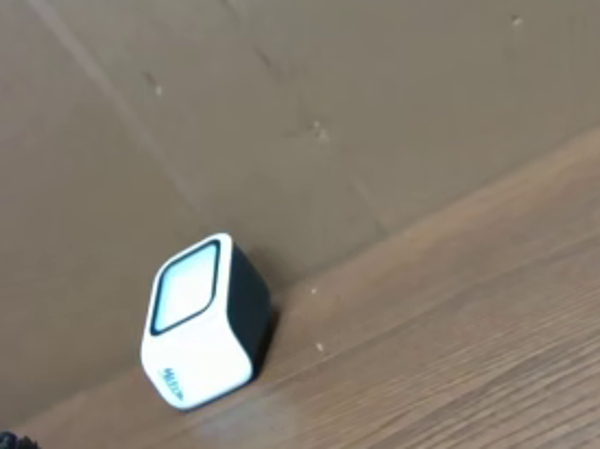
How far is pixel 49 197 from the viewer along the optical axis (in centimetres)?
72.6

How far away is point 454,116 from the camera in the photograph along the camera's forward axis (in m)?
0.597

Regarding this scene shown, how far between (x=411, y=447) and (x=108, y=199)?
428 millimetres

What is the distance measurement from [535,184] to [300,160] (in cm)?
21.2

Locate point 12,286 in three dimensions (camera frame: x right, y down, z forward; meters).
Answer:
(-0.298, 0.065, 0.794)

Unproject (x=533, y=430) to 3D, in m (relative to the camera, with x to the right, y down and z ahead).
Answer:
(0.118, 0.104, 0.346)

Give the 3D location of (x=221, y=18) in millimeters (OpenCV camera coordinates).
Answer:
(-63, -172, 602)

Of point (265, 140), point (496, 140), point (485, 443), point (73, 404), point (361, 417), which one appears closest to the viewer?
point (485, 443)

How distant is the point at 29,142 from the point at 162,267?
0.564ft

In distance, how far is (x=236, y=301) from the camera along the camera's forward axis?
0.598 meters

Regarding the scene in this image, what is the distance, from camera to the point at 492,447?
0.355 meters

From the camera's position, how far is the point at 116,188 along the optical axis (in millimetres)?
705

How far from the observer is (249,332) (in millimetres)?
597

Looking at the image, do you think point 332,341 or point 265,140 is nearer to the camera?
point 332,341

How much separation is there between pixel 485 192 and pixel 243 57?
0.238 meters

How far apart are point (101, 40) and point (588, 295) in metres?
0.456

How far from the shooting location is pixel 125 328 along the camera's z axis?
2.589ft

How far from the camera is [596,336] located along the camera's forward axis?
1.213ft

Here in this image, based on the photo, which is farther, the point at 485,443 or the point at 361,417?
the point at 361,417

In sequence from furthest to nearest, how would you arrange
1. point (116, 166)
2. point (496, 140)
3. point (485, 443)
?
1. point (116, 166)
2. point (496, 140)
3. point (485, 443)

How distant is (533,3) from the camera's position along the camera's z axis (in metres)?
0.539

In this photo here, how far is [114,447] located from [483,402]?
377 mm

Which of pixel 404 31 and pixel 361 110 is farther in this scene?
pixel 361 110
